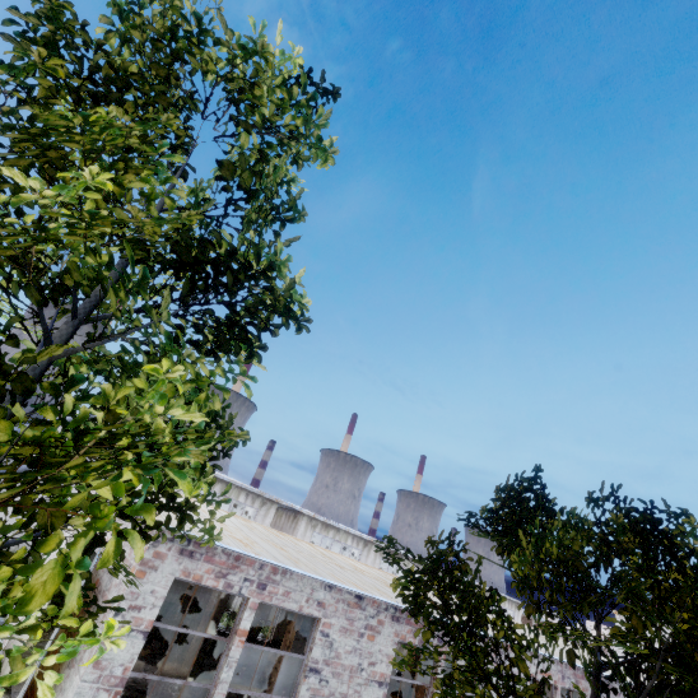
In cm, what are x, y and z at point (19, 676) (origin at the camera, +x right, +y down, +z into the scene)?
(-180, 178, 231)

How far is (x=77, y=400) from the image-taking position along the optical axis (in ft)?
10.1

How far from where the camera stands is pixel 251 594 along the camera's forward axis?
29.2 ft

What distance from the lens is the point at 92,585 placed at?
376 cm

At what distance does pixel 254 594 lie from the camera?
29.4 feet

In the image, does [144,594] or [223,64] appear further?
[144,594]

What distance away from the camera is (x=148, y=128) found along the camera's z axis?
320 cm

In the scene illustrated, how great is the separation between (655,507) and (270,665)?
20.1 metres

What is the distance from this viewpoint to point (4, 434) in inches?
105

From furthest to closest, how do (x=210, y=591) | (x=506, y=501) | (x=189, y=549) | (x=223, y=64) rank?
(x=210, y=591)
(x=506, y=501)
(x=189, y=549)
(x=223, y=64)

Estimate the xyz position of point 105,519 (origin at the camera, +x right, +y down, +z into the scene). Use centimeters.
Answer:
(-143, 99, 243)

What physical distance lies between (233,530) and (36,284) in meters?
9.08

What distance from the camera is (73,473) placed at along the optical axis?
3746 millimetres

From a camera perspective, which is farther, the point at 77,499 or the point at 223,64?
the point at 223,64

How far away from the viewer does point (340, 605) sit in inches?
398

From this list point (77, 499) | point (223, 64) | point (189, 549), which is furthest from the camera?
point (189, 549)

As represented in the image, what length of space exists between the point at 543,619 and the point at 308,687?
84036 millimetres

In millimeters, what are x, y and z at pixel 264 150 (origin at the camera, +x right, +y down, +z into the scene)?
(-1236, -2898, 5834)

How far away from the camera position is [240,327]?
4.37 meters

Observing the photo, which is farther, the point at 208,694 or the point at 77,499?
the point at 208,694

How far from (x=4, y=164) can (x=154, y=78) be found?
2359mm

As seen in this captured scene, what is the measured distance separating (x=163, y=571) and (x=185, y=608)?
13.6m

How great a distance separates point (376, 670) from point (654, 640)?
22.8 ft
